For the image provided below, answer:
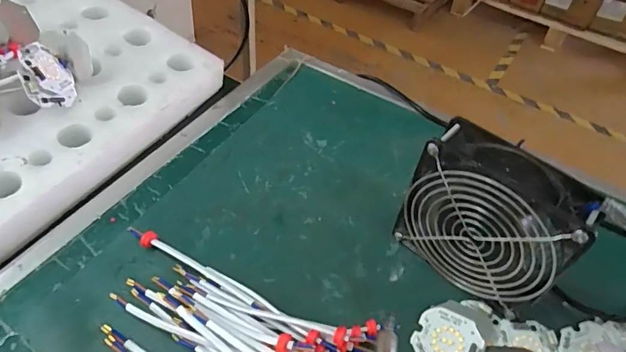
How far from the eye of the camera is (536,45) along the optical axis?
2170mm

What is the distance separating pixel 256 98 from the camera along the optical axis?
511 mm

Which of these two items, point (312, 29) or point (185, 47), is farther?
point (312, 29)

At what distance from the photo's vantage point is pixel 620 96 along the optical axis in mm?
1908

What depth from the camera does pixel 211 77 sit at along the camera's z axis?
48.8 cm

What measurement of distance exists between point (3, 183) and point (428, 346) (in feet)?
1.158

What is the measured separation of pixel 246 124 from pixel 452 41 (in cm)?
183.4

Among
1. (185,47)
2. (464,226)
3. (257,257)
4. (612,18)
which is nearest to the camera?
(464,226)

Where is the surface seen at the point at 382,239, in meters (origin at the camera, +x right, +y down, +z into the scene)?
(0.061, 0.056, 0.393)

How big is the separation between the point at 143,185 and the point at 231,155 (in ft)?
0.286

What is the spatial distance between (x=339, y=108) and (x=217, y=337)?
0.298 metres

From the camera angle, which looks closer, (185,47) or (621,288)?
(621,288)

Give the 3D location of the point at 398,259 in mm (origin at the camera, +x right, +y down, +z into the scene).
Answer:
(73, 71, 384)

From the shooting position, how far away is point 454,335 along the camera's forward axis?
0.333 meters

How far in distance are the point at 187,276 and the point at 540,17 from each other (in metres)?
2.223

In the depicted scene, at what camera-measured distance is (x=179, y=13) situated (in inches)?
28.69

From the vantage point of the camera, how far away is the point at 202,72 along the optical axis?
1.570 feet

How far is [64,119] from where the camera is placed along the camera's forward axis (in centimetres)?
40.8

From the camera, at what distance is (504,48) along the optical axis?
6.905 ft

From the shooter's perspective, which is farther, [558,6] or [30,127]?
[558,6]

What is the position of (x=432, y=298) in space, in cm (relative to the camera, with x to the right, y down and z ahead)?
(9.6, 9.8, 36.2)

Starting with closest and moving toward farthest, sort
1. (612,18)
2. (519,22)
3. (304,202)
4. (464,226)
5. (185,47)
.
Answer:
(464,226)
(304,202)
(185,47)
(612,18)
(519,22)

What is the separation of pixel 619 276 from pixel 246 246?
0.330m
